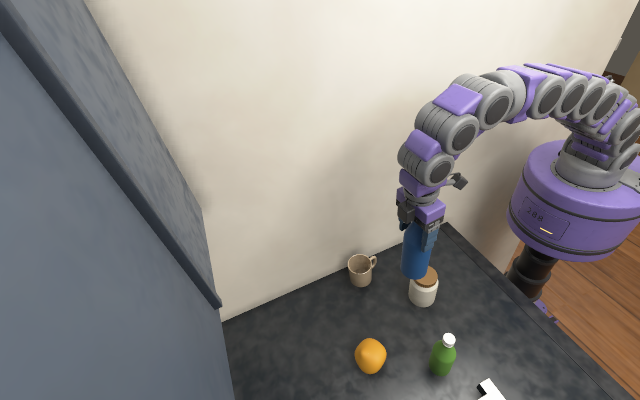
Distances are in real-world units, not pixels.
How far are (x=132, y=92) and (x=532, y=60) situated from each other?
3.588 ft

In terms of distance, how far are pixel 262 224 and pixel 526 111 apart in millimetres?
694

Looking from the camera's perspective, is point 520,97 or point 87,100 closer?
point 87,100

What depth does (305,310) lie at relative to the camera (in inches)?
43.83

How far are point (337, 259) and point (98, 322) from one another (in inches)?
38.92

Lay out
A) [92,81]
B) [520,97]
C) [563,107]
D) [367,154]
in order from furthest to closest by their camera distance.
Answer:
[367,154] → [563,107] → [520,97] → [92,81]

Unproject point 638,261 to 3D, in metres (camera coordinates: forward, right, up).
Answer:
(2.040, 2.137, -0.413)

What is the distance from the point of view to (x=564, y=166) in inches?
36.07

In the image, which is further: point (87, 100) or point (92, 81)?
point (92, 81)

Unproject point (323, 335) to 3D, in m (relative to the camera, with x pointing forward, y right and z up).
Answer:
(1.038, 0.012, -0.463)

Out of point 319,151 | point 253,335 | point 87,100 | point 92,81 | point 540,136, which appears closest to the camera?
point 87,100

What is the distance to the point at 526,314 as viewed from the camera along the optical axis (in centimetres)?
100.0

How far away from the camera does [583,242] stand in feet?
3.086

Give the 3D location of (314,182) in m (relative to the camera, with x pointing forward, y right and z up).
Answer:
(0.890, -0.016, 0.051)

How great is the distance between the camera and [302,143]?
79.4 centimetres

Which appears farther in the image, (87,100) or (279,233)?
(279,233)

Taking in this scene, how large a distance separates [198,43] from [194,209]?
348 mm

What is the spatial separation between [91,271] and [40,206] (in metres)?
0.059

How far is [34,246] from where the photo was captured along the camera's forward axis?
0.613 feet

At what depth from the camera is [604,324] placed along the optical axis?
178.9 centimetres

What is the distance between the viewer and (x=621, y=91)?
25.49 inches

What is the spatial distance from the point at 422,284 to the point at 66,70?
3.201ft

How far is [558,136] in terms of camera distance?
125.7cm
